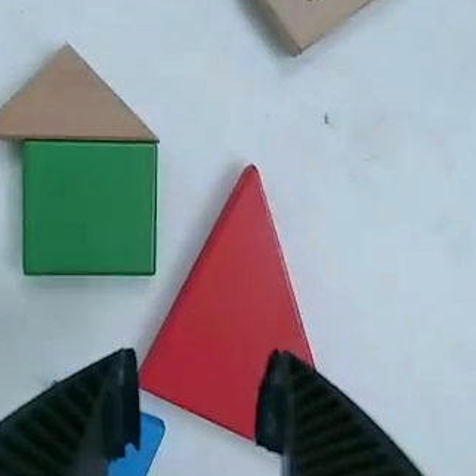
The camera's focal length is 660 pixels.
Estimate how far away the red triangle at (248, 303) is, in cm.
19.0
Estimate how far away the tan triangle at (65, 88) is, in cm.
17.6
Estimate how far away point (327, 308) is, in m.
0.194
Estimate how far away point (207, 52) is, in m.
0.183
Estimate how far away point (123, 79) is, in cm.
18.1
